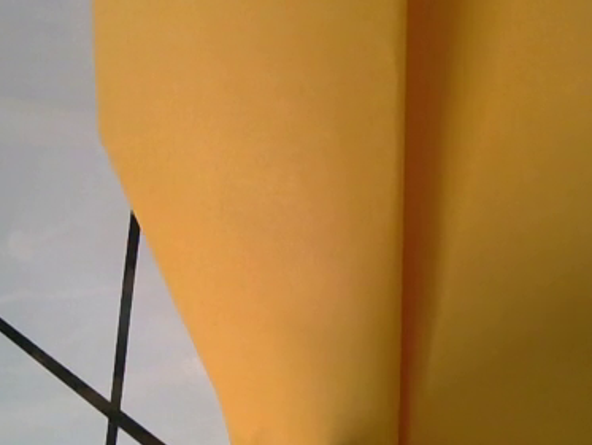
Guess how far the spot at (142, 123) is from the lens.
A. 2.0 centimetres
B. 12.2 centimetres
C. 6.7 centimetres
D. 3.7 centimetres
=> B
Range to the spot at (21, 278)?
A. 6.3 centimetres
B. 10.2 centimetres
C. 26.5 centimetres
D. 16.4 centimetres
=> D
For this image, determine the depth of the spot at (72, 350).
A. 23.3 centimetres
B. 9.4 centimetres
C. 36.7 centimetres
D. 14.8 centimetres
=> D
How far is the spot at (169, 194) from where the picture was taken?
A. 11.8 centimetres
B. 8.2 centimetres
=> A
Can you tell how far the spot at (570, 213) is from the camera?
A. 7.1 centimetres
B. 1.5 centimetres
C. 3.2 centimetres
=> A
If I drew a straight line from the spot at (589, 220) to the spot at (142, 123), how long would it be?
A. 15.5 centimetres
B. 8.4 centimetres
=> B
